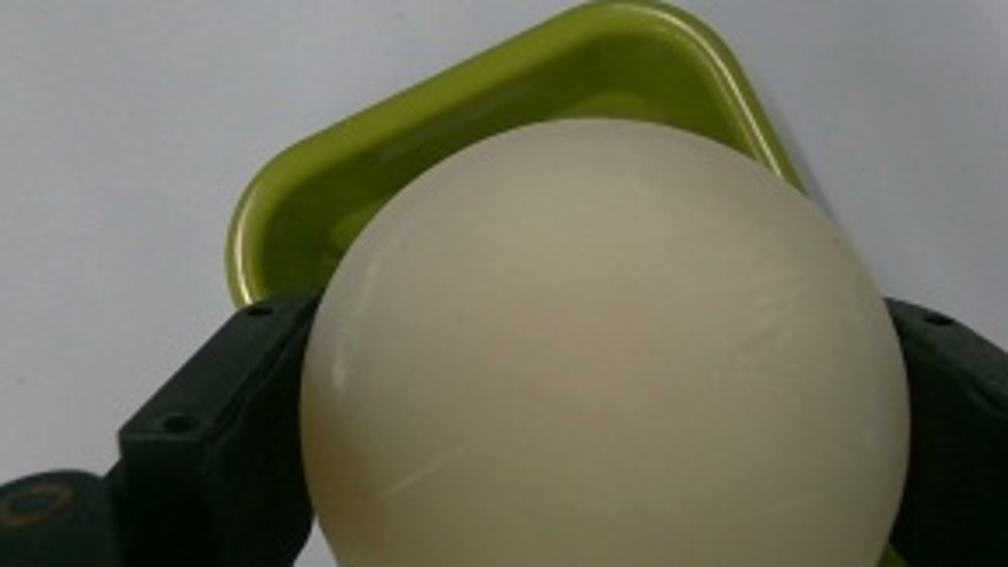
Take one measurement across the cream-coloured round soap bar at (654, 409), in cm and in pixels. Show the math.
Physical size ≈ 6.3 cm
Opposite edges: (302, 409), (904, 409)
Size in the image = 904 - 302 = 602 px
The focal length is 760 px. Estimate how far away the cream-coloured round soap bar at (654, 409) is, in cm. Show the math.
Depth = focal length × physical size / size in the image = 760 × 6.3 / 602 = 8.0 cm
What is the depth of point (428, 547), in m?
0.08
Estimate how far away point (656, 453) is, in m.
0.07
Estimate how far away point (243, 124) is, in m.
0.16
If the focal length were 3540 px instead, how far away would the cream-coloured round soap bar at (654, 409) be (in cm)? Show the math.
Depth = focal length × physical size / size in the image = 3540 × 6.3 / 602 = 37.0 cm
